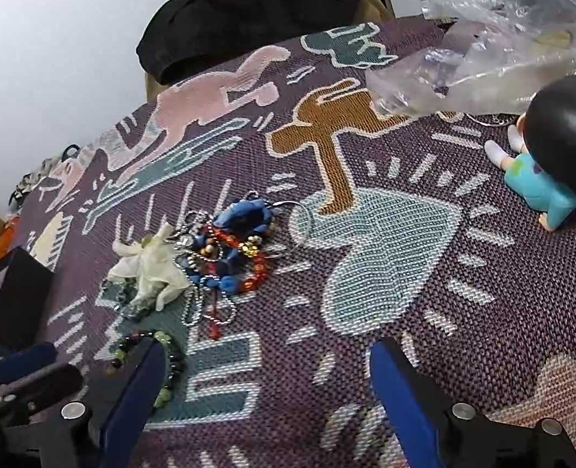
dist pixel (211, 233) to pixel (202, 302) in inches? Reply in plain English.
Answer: Approximately 2.0 in.
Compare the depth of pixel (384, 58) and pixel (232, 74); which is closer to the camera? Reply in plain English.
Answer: That would be pixel (384, 58).
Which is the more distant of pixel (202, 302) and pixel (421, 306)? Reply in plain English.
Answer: Pixel (202, 302) is further.
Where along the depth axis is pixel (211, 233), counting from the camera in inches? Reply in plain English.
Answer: It's about 9.2 in away.
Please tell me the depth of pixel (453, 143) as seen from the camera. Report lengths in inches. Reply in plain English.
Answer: Roughly 8.9 in.
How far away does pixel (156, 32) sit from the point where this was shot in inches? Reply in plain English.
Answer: 22.4 in, roughly.
